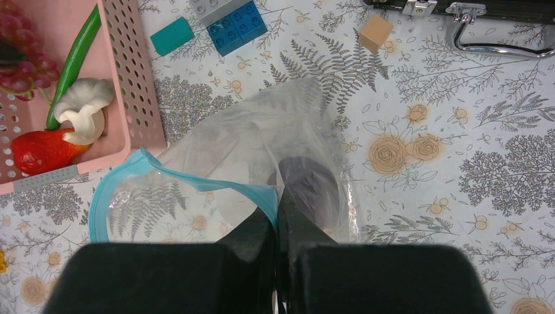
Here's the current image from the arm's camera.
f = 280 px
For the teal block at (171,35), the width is 2.8 cm.
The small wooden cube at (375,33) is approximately 2.7 cm in width.
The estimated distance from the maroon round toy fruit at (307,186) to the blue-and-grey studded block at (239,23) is 20.4 cm.
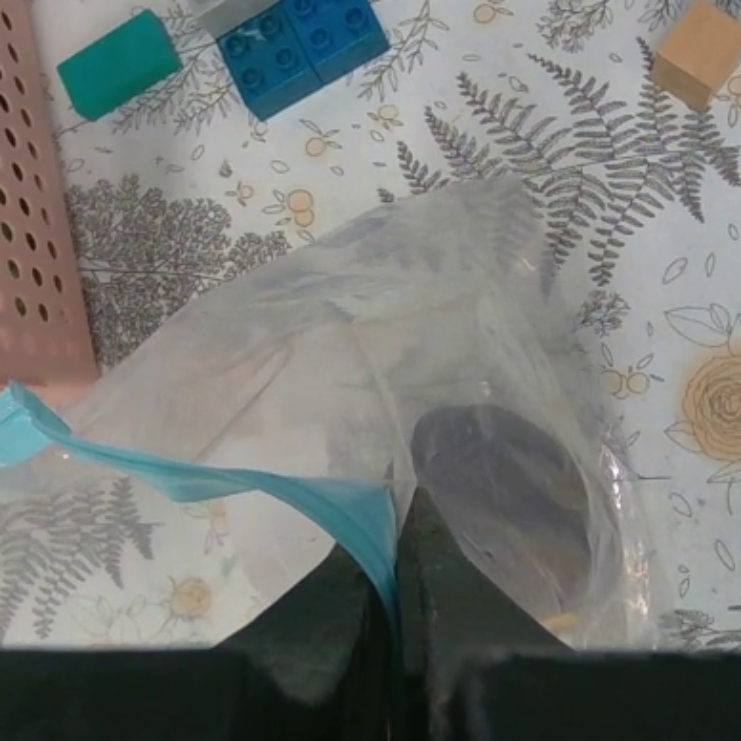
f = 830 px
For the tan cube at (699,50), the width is 2.7 cm.
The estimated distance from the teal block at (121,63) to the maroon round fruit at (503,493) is 24.7 cm.
